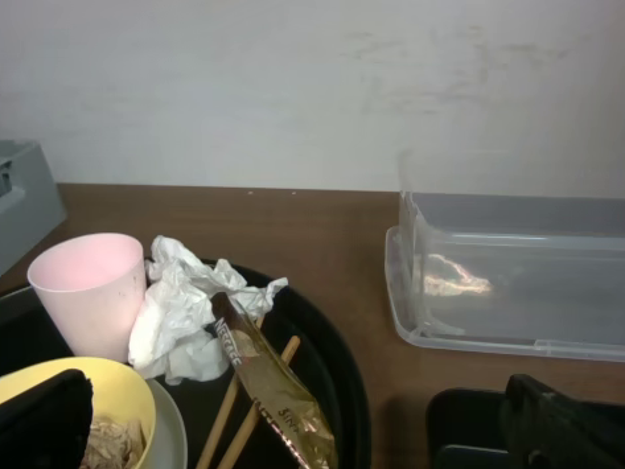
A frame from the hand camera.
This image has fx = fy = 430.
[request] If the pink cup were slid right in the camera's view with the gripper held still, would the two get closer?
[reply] yes
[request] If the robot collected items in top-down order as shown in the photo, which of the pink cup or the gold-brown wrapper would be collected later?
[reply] the gold-brown wrapper
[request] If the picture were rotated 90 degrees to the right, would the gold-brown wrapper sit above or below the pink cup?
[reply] below
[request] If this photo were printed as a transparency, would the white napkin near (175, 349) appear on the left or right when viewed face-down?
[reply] right
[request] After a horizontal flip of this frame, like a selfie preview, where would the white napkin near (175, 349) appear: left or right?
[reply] right
